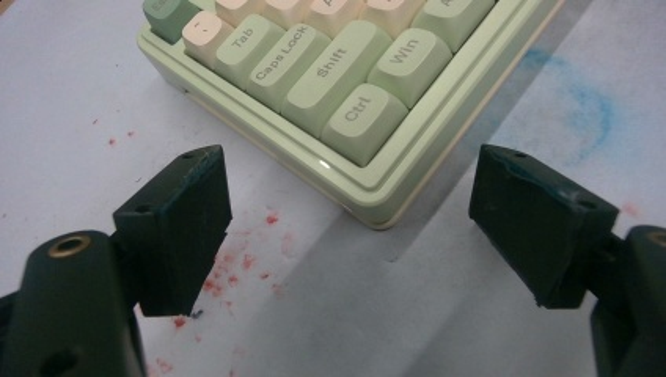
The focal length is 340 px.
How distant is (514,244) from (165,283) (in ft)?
0.27

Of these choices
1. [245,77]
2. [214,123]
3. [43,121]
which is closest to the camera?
[245,77]

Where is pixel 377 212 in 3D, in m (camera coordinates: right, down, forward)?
(0.013, 0.007, 0.102)

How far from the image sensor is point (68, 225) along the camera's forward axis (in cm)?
16.3

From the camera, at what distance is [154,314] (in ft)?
0.25

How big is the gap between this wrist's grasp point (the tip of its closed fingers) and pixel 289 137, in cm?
2.3

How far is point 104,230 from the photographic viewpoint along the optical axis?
154 millimetres

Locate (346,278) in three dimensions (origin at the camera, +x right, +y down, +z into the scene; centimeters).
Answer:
(0.4, 2.9, 11.2)

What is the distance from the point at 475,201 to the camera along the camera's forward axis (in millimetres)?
104

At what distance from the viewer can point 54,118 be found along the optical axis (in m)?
0.20

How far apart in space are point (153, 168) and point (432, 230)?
12.9 centimetres

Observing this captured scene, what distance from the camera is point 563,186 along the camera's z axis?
0.243 ft

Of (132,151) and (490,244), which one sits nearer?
(490,244)

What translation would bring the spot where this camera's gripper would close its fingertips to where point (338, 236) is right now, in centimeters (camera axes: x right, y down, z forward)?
(-0.3, 2.1, 1.1)

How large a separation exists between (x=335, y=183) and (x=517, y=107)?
0.224ft

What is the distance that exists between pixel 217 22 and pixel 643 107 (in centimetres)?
14.6

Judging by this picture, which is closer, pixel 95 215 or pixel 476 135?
pixel 476 135

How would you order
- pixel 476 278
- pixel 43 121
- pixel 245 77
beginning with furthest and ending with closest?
pixel 43 121 → pixel 245 77 → pixel 476 278

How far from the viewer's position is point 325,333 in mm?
107

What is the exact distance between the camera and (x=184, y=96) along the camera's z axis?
0.17m

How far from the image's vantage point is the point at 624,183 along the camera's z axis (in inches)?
3.84

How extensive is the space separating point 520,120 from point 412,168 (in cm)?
4.5

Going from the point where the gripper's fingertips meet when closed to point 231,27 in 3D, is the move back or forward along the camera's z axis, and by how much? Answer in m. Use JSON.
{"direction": "forward", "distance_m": 0.023}

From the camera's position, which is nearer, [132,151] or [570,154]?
[570,154]

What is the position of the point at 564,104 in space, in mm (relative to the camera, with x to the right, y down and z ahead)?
(76, -28, 111)

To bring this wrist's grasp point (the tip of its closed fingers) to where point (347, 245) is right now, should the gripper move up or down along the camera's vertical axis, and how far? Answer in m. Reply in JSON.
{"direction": "down", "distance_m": 0.024}

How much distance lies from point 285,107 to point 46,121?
7.13 inches
